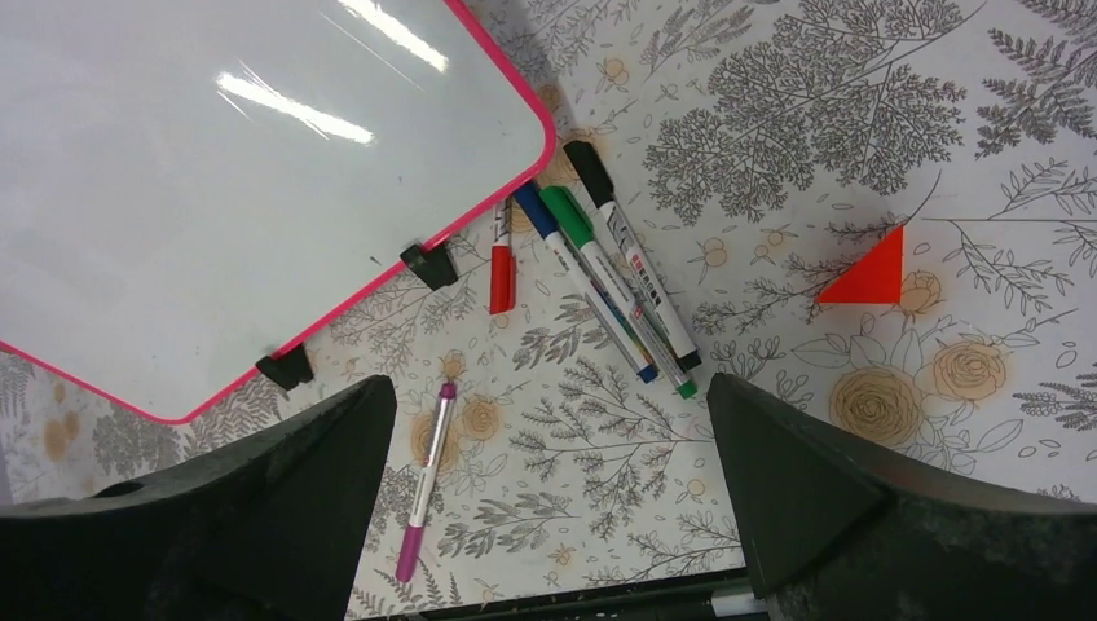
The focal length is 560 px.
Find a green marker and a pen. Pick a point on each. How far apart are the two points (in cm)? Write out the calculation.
Green marker: at (558, 197), depth ≈ 31.7 cm
Pen: at (581, 152), depth ≈ 31.1 cm
Difference in the image plane ≈ 2.7 cm
Depth difference = 31.7 − 31.1 = 0.6 cm
Total distance = √(difference in the image plane² + depth difference²) = √(2.7² + 0.6²) = 2.8 cm
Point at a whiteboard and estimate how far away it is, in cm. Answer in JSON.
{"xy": [249, 141], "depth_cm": 29.4}
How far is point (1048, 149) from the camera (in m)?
0.231
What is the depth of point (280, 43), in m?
0.260
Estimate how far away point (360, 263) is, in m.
0.349
